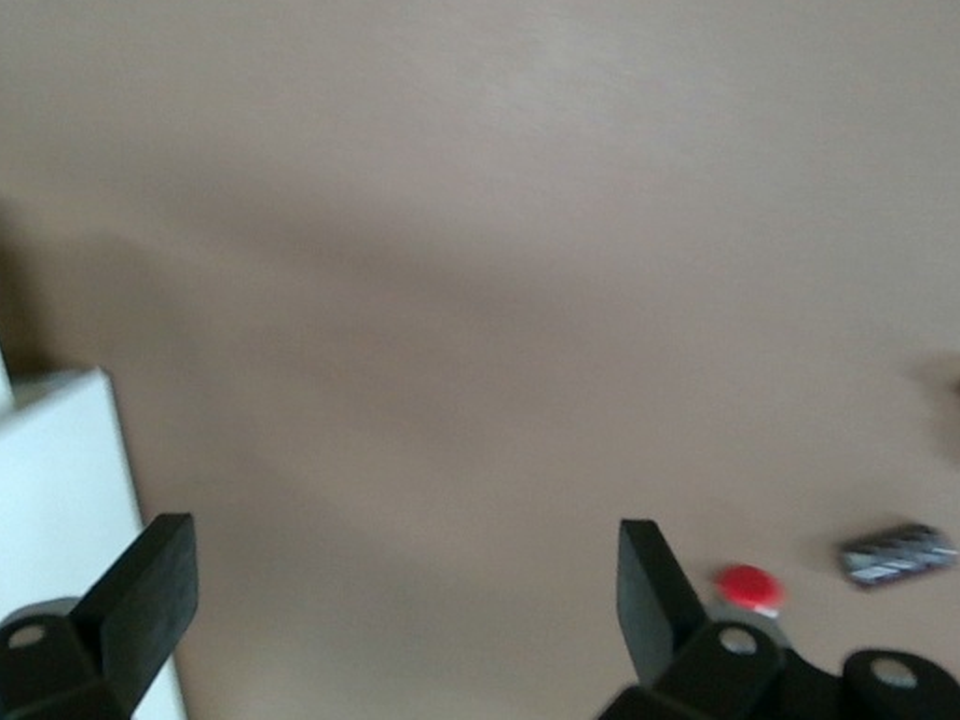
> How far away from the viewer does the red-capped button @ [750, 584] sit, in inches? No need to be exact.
about 19 inches
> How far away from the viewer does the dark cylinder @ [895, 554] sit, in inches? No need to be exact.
about 19 inches
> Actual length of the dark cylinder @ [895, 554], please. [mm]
about 72 millimeters
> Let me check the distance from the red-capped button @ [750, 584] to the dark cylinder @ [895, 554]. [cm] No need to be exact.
about 10 centimeters
